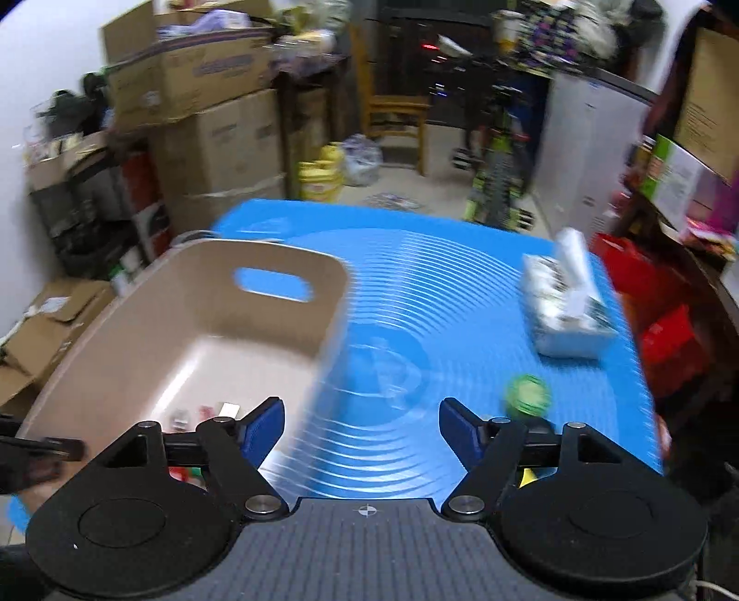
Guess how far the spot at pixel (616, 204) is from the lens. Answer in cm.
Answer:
97.3 cm
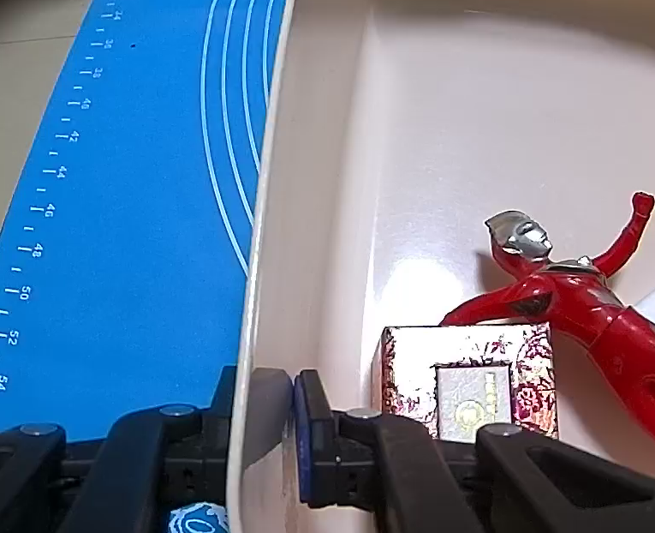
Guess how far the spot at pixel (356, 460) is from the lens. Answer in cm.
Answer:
9.9 cm
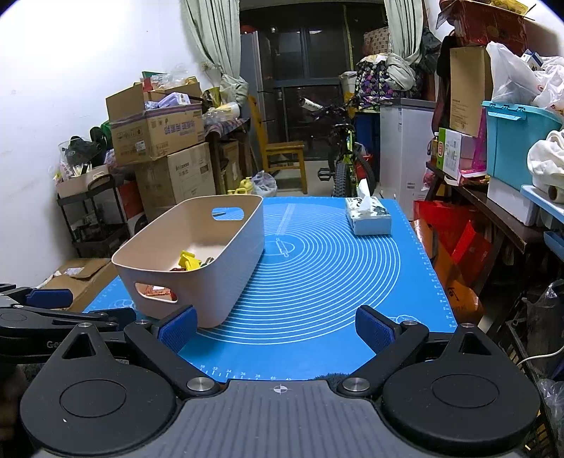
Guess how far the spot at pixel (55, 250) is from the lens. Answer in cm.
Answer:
100.5 cm
